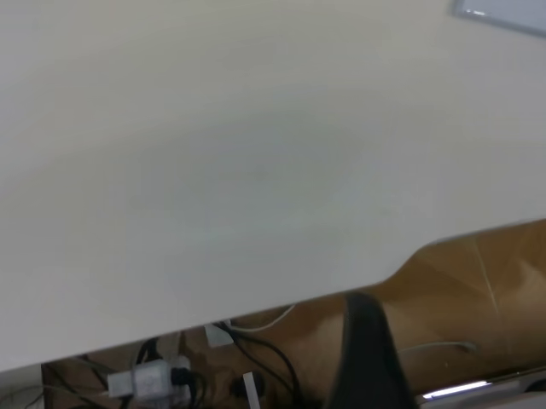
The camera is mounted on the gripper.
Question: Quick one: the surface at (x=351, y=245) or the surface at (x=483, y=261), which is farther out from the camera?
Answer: Checking the surface at (x=483, y=261) against the surface at (x=351, y=245), the farther from the camera turns out to be the surface at (x=483, y=261).

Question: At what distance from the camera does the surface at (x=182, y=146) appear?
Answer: From the viewpoint of this photo, the surface at (x=182, y=146) is 19.0 inches away.

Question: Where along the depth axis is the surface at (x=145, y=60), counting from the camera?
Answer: The picture puts the surface at (x=145, y=60) at a depth of 19.9 inches.

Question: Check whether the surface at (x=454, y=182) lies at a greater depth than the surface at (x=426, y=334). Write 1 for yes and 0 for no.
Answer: 0

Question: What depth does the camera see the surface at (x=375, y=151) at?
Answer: From the look of it, the surface at (x=375, y=151) is 18.7 inches from the camera.

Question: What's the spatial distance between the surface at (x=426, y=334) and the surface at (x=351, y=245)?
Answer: The straight-line distance between the surface at (x=426, y=334) and the surface at (x=351, y=245) is 33.6 inches.

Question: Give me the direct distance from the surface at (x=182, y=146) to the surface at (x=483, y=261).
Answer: The distance separating the surface at (x=182, y=146) and the surface at (x=483, y=261) is roughly 38.2 inches.

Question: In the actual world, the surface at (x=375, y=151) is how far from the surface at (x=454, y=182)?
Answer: The straight-line distance between the surface at (x=375, y=151) and the surface at (x=454, y=182) is 2.9 inches.

